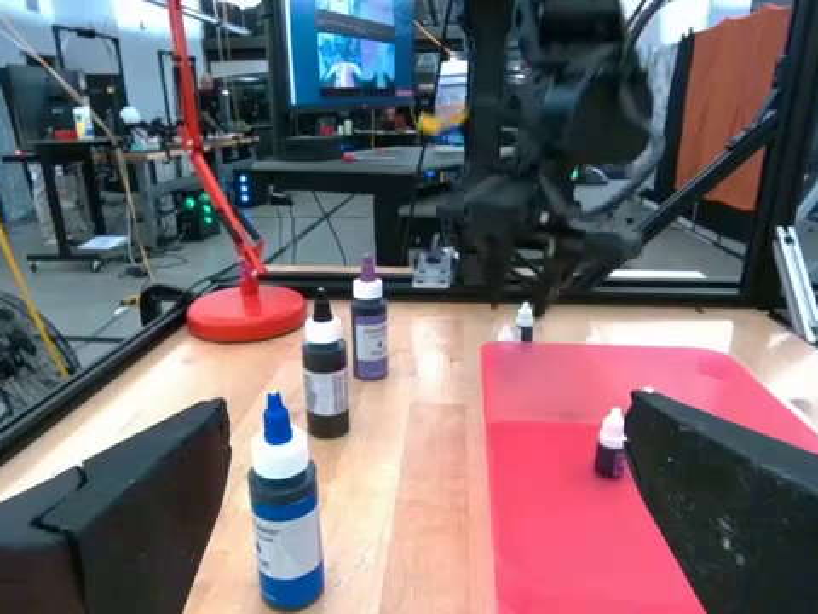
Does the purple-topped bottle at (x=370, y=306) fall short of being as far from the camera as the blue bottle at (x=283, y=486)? no
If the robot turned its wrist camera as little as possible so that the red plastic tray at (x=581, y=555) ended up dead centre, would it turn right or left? right
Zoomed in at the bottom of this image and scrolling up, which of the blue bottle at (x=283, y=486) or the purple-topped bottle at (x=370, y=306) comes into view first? the blue bottle
